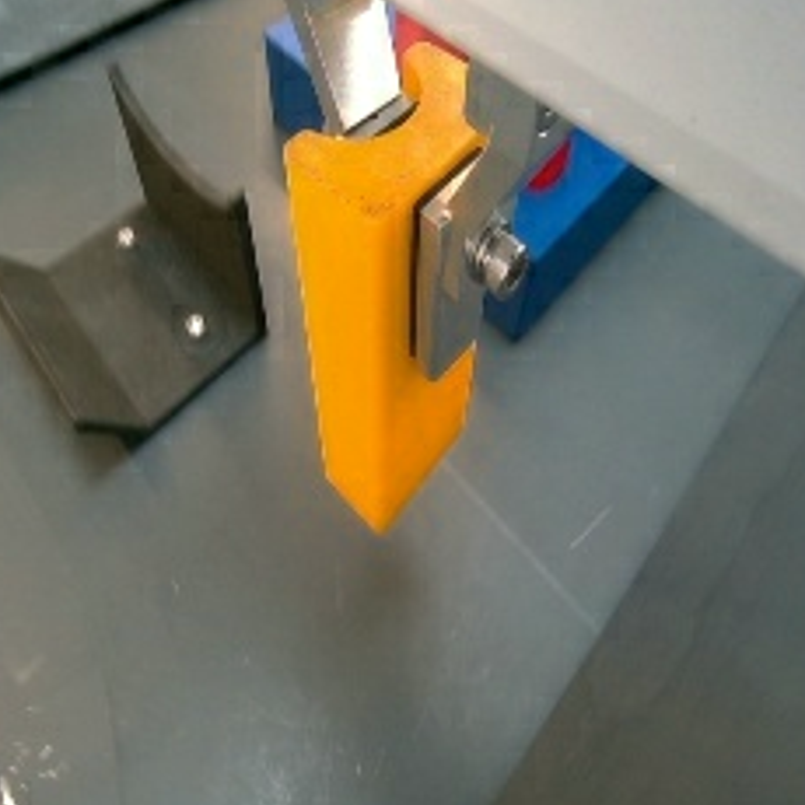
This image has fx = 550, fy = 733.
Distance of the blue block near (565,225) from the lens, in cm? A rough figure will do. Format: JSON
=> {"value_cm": 29}
